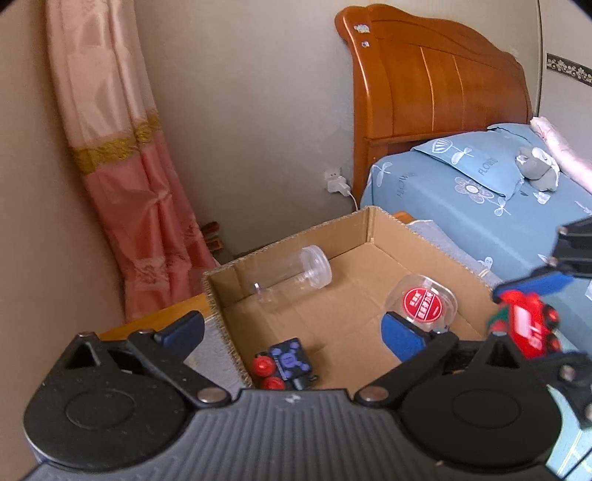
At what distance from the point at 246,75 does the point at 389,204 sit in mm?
671

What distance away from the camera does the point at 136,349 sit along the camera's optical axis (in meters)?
0.077

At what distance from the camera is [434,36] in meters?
0.846

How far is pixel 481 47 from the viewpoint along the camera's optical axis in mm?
957

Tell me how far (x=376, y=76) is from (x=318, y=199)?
589 millimetres

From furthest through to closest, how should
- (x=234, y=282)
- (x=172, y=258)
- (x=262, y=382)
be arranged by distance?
(x=172, y=258) → (x=234, y=282) → (x=262, y=382)

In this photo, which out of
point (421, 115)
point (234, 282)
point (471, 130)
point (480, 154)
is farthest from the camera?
point (471, 130)

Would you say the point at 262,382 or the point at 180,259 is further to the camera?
the point at 180,259

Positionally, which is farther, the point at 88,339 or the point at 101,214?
the point at 101,214

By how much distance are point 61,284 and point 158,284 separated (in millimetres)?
282

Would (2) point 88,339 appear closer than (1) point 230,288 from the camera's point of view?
Yes

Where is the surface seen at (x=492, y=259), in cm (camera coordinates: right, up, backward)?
(52.6, -3.0, -59.2)

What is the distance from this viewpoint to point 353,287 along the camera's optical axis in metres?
0.346

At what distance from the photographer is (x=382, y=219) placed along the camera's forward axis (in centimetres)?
37.1

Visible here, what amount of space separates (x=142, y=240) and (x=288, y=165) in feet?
2.098

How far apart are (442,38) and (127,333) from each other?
153.4cm

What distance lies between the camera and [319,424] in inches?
1.96

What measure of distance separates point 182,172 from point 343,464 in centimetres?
97.3

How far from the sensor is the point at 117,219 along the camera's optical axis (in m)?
0.567

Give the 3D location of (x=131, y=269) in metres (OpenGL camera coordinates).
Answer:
(-0.419, -0.054, -0.629)

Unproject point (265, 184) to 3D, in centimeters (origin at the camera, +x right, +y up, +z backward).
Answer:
(-10.8, 24.7, -105.0)

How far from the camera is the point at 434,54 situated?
0.873m

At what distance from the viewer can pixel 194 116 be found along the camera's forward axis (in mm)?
790
